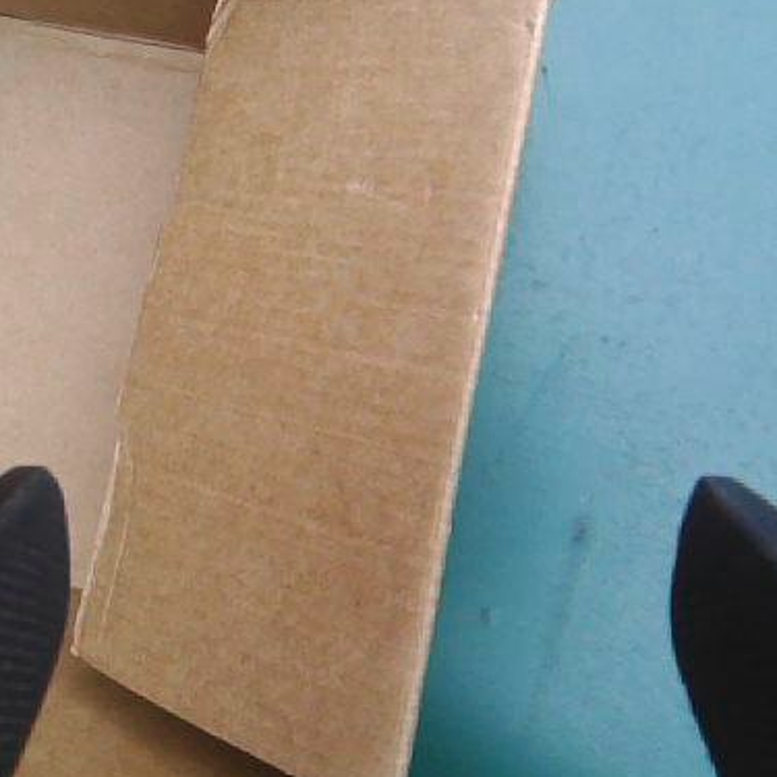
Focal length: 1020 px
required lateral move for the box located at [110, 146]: left
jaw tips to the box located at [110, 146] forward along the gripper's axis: 0.229 m
